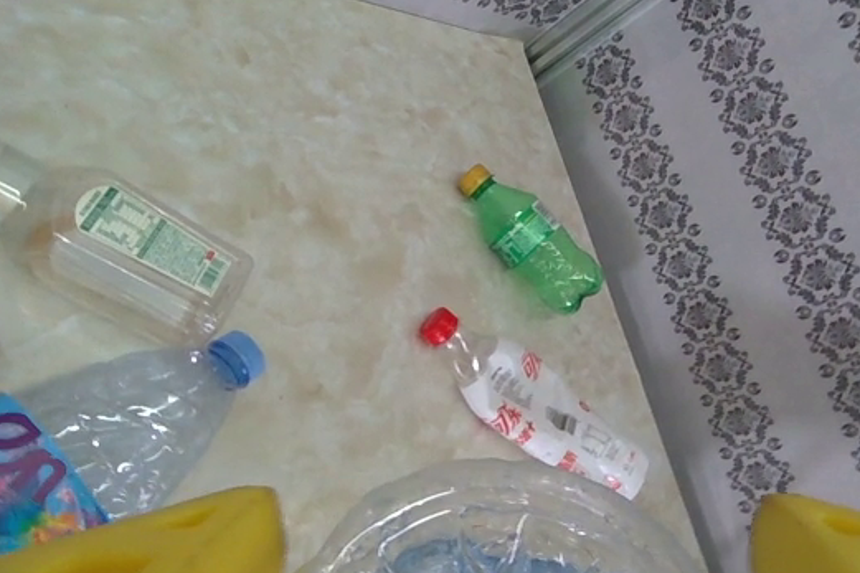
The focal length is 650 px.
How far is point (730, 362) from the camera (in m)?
0.691
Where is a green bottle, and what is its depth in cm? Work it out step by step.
Location: (520, 232)
Opposite edges: (465, 173), (583, 297)
Size in pixels = √((583 - 465)² + (297 - 173)²) = 171 px
Real size ≈ 15.8 cm
Distance from the camera = focal length × real size / size in pixels = 650 × 15.8 / 171 = 60.1 cm
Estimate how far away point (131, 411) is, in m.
0.314
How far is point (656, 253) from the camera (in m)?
0.736
